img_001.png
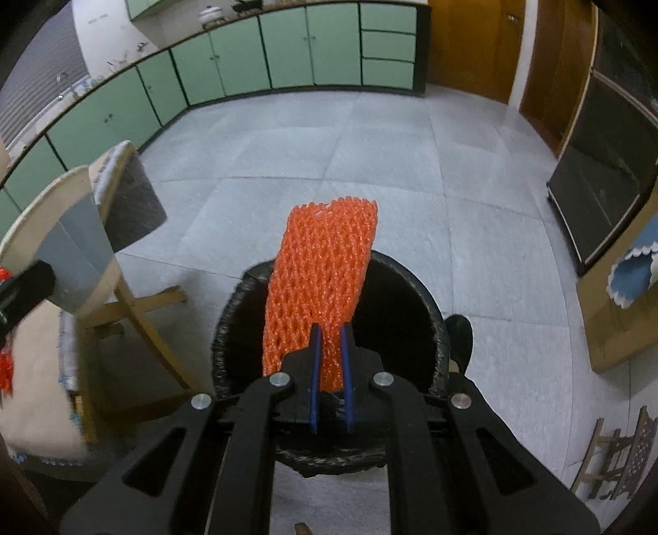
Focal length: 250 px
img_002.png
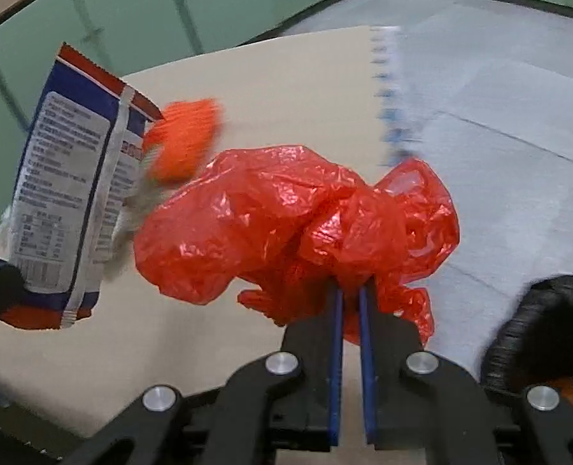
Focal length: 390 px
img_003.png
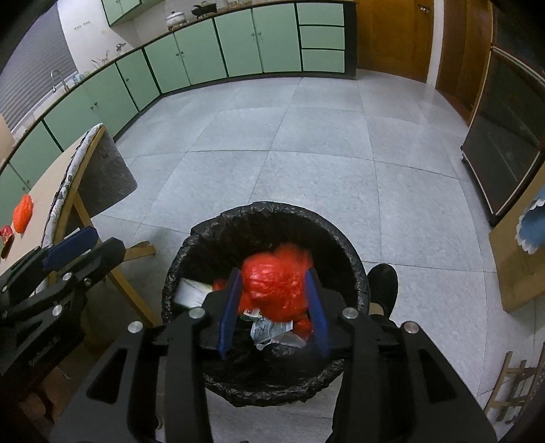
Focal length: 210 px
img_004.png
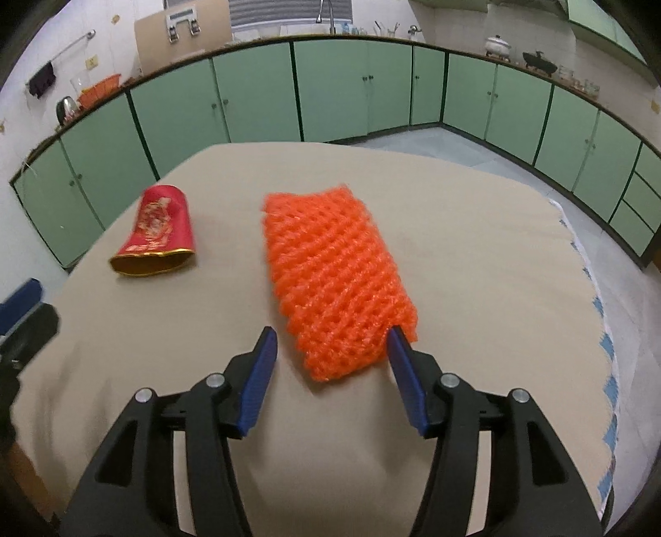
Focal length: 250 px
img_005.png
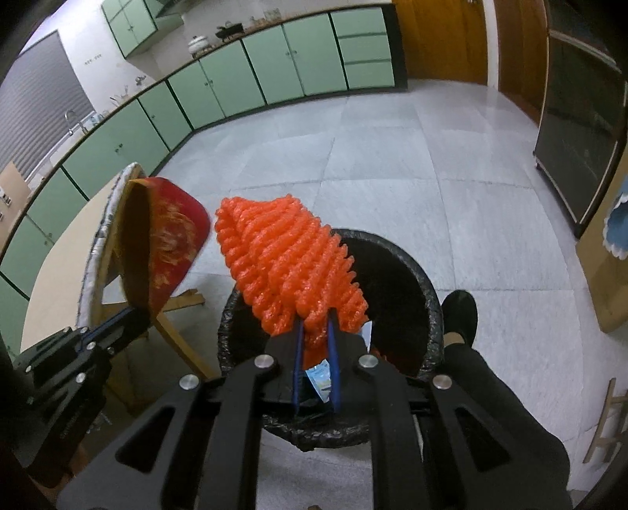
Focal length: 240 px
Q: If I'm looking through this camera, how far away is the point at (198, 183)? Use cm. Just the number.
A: 132
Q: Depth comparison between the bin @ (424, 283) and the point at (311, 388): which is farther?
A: point at (311, 388)
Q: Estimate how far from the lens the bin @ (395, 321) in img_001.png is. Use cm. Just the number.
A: 41
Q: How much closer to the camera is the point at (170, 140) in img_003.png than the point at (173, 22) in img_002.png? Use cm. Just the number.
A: 34
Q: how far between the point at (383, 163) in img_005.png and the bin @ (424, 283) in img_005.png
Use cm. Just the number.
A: 80
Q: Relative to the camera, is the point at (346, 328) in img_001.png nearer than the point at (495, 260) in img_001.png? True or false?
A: True
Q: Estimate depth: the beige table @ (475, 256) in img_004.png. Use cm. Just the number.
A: 17
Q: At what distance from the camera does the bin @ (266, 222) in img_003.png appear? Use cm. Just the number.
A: 38
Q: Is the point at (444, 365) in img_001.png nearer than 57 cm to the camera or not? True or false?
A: True
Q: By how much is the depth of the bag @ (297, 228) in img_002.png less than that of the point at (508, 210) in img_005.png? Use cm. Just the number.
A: 55
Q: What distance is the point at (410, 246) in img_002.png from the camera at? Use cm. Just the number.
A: 13
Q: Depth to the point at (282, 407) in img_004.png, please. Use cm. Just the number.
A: 11
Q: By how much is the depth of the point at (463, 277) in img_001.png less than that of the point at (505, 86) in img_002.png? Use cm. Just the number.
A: 44
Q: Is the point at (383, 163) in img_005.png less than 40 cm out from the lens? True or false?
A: False
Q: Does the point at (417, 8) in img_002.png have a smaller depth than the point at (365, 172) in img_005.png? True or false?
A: False
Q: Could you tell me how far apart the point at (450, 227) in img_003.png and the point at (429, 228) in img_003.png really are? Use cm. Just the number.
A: 12
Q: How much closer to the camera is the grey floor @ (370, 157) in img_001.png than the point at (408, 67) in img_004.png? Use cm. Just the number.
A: 29
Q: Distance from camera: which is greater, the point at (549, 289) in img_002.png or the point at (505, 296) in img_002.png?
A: point at (505, 296) in img_002.png
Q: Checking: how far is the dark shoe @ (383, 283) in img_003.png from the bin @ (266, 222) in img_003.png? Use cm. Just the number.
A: 37
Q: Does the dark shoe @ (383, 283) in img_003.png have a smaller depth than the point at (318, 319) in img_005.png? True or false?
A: False
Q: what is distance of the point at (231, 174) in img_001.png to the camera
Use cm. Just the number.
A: 105
